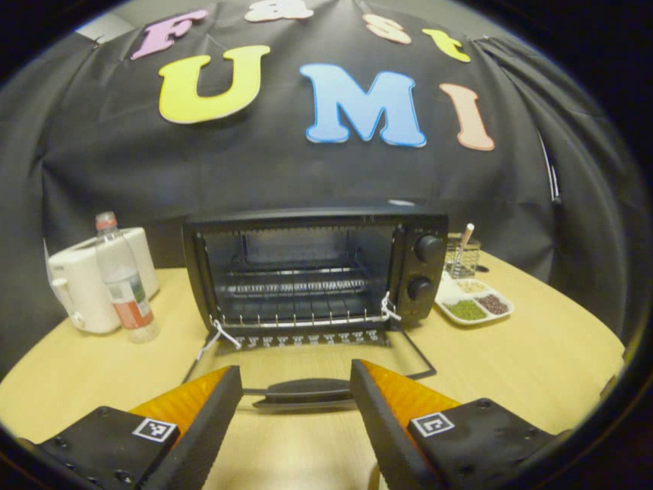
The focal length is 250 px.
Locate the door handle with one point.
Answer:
(307, 392)

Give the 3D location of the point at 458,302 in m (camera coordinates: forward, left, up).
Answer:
(0.412, -0.261, -0.119)

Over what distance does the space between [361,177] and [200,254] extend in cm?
48.4

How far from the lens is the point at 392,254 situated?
320 millimetres

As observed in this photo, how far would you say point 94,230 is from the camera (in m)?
0.50

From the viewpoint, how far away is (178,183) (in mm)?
549

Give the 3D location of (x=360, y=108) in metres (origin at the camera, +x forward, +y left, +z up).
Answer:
(0.583, -0.112, 0.436)

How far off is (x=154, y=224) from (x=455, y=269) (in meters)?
0.81

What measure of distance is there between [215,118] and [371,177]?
0.46m

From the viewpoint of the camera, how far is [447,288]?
471 millimetres

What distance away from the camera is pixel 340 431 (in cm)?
17.9

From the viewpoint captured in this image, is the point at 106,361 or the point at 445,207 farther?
the point at 445,207

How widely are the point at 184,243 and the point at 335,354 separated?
10.69 inches

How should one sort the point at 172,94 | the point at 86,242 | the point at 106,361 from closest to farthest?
the point at 106,361 < the point at 86,242 < the point at 172,94

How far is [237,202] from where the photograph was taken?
23.63 inches

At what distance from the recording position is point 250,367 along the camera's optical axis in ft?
0.92

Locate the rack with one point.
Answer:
(295, 290)

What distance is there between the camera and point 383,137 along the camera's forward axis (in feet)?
2.01

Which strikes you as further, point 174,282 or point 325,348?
point 174,282
